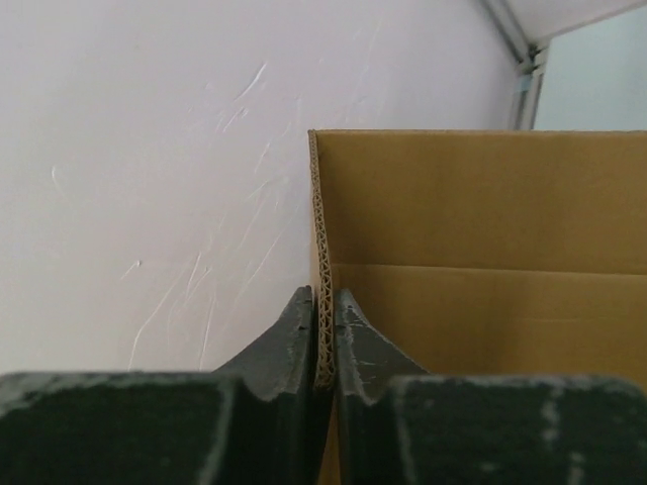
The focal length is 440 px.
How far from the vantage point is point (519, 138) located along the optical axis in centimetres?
19.9

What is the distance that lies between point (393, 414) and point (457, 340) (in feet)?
0.784

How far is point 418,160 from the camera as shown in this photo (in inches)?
8.31

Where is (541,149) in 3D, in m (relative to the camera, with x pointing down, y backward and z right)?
(-0.044, -0.200, 0.101)

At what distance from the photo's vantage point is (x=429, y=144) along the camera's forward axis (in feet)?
0.678

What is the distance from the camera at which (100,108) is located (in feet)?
0.906

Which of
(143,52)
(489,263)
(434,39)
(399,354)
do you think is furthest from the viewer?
(434,39)

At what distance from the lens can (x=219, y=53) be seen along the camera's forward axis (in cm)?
33.1

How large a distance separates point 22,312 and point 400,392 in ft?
0.921

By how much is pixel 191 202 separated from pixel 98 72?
10.0 centimetres

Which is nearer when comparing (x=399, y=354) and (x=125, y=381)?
(x=125, y=381)

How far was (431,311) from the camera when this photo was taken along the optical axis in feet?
0.823

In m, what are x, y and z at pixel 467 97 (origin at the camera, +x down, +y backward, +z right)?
(-0.189, -0.561, 0.187)

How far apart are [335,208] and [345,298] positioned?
4.21 inches

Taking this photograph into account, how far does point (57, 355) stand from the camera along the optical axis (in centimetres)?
26.0

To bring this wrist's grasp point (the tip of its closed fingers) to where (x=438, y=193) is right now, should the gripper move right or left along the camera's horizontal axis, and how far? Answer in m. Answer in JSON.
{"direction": "right", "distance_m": 0.057}

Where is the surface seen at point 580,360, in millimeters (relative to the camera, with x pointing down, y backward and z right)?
(69, -249, 150)

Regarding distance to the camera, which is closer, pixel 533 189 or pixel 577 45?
pixel 533 189

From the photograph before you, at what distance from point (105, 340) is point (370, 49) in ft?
1.175

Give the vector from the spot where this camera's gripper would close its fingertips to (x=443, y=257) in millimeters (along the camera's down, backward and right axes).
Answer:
(-11, -87, 64)

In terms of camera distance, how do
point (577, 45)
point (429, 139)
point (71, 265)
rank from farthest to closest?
point (577, 45) → point (71, 265) → point (429, 139)

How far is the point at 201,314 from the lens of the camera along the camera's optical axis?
0.320m

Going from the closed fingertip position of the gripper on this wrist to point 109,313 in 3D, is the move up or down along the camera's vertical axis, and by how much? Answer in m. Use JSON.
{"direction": "down", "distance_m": 0.026}

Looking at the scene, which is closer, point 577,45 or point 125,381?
point 125,381

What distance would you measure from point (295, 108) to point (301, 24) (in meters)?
0.076

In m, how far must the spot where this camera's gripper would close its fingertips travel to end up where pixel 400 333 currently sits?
0.125

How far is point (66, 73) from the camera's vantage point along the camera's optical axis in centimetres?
26.4
